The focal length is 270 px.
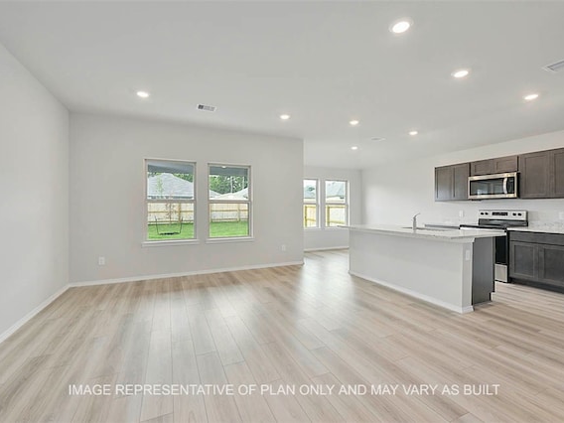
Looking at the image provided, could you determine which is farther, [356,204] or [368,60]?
[356,204]

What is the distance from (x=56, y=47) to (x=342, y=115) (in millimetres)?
3512

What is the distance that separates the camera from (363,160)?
25.3ft

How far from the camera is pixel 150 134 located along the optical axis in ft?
15.4

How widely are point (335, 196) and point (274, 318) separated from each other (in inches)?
243

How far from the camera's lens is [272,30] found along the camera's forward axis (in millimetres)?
2255

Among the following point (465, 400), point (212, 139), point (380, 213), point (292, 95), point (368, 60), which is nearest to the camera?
point (465, 400)

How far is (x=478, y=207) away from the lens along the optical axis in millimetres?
5804

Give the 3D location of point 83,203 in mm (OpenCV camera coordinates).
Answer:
(-3124, -133, 4305)

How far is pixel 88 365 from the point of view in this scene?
2.13m

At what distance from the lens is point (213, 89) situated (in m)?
3.39

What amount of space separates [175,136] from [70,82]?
174 centimetres

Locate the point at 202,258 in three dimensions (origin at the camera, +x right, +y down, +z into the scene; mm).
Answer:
(-1488, 880, 5070)

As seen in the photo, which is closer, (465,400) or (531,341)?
(465,400)

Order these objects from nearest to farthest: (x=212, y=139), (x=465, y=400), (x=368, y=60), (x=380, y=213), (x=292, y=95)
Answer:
(x=465, y=400) < (x=368, y=60) < (x=292, y=95) < (x=212, y=139) < (x=380, y=213)

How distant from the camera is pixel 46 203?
3.48m

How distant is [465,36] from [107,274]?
550cm

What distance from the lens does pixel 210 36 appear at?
233cm

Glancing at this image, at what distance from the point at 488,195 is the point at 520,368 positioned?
13.9 ft

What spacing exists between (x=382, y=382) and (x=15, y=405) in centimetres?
237

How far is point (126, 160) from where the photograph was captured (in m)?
4.56

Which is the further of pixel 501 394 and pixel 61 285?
pixel 61 285

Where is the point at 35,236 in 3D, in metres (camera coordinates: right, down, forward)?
(-2.88, 0.30, 3.19)
